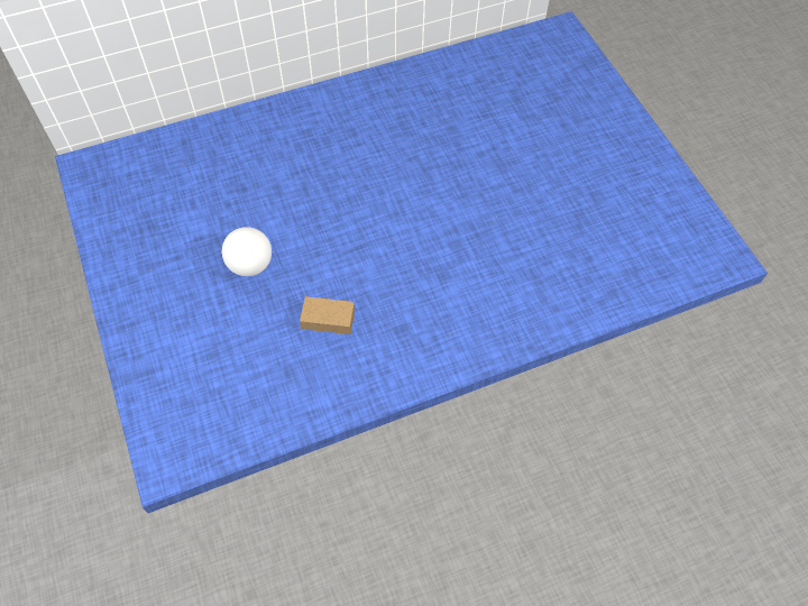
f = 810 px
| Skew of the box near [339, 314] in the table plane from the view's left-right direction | 7 degrees |
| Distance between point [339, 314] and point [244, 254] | 15 centimeters |
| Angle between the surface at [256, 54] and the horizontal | 90 degrees |
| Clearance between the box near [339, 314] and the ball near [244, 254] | 7 centimeters |
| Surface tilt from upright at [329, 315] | 90 degrees |
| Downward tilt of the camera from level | 60 degrees |
